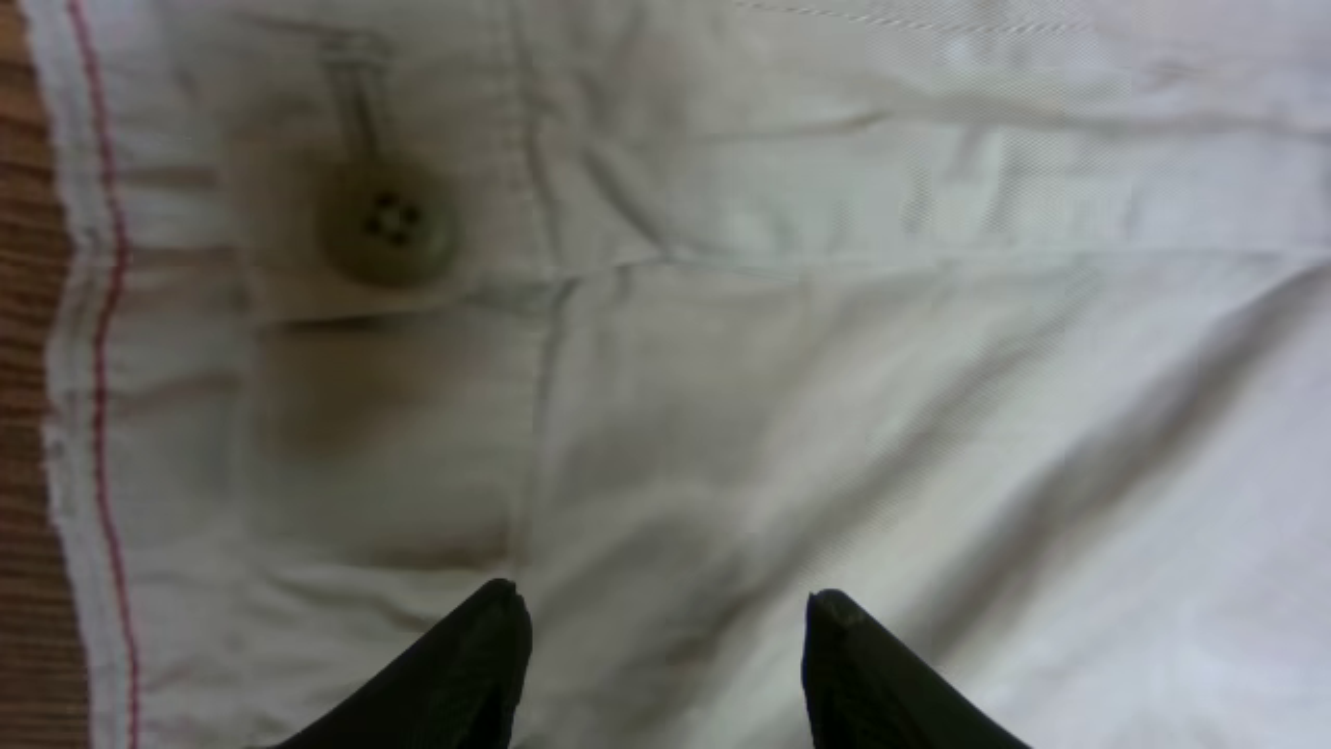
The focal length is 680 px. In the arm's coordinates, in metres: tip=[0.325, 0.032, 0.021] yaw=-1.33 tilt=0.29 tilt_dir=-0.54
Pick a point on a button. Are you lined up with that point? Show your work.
Button: at (387, 219)
Where the gripper would land: (621, 501)
Error right in the picture ≈ -0.038 m
Error up in the picture ≈ 0.054 m
Picture right, in the arm's axes = (cos(yaw), sin(yaw)) = (cos(-1.33), sin(-1.33)) = (0.238, -0.971)
Picture up, in the arm's axes = (-sin(yaw), cos(yaw)) = (0.971, 0.238)
Move = error right × picture right + error up × picture up = -0.038 × (0.238, -0.971) + 0.054 × (0.971, 0.238) = (0.043, 0.050) m
New position = tip + move = (0.325, 0.032) + (0.043, 0.050) = (0.368, 0.082) m
Length of the move = √(0.043² + 0.050²) = 0.066 m
Lined up (within 0.02 m)? 0.066 ≥ 0.02, so no
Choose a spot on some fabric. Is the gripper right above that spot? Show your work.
Fabric: at (874, 313)
Where the gripper would land: (621, 501)
Error right in the picture ≈ 0.052 m
Error up in the picture ≈ 0.035 m
Picture right, in the arm's axes = (cos(yaw), sin(yaw)) = (cos(-1.33), sin(-1.33)) = (0.238, -0.971)
Picture up, in the arm's axes = (-sin(yaw), cos(yaw)) = (0.971, 0.238)
Move = error right × picture right + error up × picture up = 0.052 × (0.238, -0.971) + 0.035 × (0.971, 0.238) = (0.046, -0.042) m
New position = tip + move = (0.325, 0.032) + (0.046, -0.042) = (0.371, -0.010) m
Length of the move = √(0.046² + (-0.042)²) = 0.062 m
Lined up (within 0.02 m)? 0.062 ≥ 0.02, so no
